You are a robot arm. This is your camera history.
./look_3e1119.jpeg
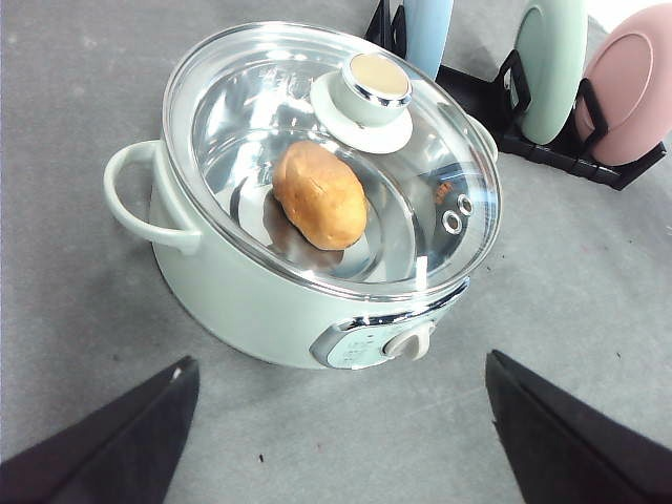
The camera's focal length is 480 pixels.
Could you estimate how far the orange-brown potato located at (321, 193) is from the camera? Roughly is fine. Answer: 35 centimeters.
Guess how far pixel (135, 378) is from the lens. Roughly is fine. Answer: 34 centimeters.
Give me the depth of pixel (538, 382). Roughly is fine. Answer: 11 centimeters.
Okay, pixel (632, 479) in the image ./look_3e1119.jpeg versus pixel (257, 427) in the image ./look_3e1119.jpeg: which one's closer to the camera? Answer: Pixel (632, 479) in the image ./look_3e1119.jpeg.
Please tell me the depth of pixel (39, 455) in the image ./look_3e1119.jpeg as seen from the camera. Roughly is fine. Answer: 8 centimeters.
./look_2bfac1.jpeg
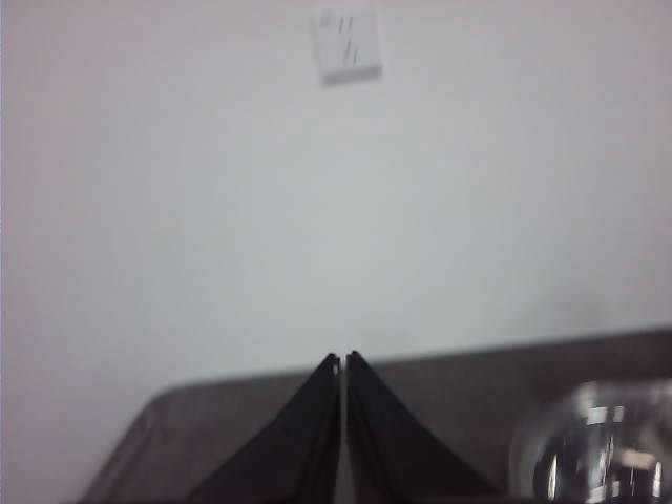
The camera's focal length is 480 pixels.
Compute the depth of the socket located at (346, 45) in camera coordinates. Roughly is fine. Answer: 72 centimeters.
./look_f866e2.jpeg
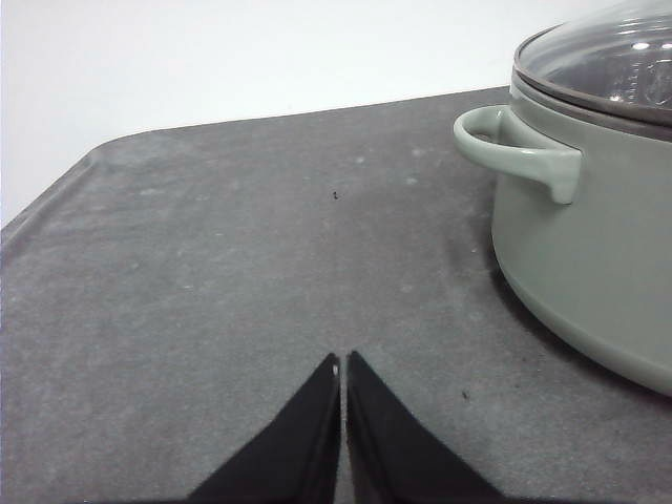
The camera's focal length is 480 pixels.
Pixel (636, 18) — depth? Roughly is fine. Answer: 32 centimeters.
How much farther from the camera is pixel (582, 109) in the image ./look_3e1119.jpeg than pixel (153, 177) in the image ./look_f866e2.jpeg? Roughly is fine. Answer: 9 centimeters.
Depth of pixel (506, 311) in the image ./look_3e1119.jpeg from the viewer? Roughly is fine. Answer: 50 centimeters.
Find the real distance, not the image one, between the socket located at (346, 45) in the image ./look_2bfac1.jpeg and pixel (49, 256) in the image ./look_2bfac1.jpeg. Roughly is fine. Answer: 57 centimeters.
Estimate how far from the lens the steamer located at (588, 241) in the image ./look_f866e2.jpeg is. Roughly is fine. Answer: 21 centimeters.
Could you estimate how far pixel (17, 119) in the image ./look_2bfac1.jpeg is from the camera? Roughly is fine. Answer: 72 centimeters.
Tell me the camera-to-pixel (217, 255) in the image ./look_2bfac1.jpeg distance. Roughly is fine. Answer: 77 centimeters.
